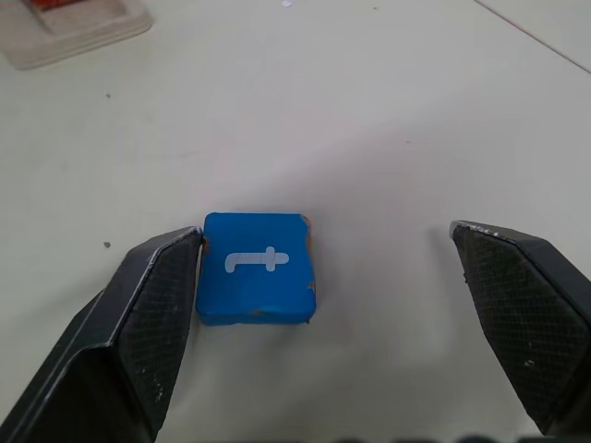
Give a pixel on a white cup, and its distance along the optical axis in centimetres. The camera can't see the white cup from here.
